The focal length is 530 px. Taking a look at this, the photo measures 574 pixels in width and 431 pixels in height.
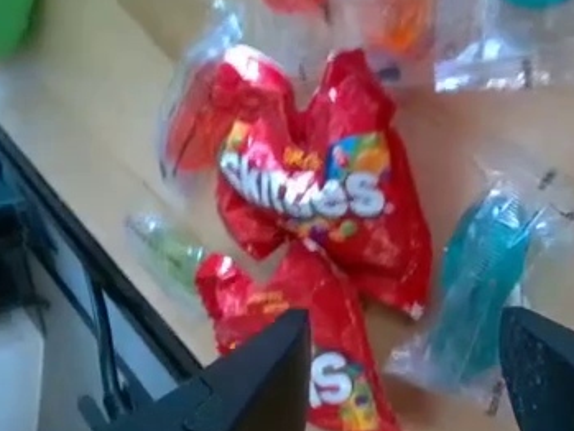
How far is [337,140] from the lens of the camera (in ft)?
0.43

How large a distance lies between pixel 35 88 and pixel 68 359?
2.71 metres

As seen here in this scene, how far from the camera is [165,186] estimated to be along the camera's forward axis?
23.0cm

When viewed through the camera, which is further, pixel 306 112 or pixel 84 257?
pixel 84 257

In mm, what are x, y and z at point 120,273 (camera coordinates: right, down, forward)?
(-79, 29, 272)

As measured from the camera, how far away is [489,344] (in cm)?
12.4

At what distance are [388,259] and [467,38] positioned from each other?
0.185ft

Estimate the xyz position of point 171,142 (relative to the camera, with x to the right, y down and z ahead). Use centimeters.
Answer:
(-4.4, -2.8, 21.8)

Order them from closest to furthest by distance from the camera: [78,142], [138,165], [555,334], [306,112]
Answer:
[555,334] < [306,112] < [138,165] < [78,142]

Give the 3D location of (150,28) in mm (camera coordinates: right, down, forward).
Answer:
(-53, -74, 224)

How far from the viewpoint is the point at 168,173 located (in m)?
0.23

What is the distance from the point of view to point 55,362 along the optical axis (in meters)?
2.89

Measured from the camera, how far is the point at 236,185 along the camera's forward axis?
0.526 ft

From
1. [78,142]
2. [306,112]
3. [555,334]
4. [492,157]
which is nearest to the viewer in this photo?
[555,334]

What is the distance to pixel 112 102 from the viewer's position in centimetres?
25.5

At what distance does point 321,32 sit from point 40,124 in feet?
0.72

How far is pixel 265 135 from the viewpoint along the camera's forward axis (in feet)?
0.51

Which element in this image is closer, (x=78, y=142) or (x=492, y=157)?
(x=492, y=157)

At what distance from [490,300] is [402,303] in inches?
0.93

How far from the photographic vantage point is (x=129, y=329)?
0.866 feet

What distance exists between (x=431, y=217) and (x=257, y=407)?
8.2cm

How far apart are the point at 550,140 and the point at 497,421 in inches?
2.84

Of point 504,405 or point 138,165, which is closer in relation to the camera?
point 504,405
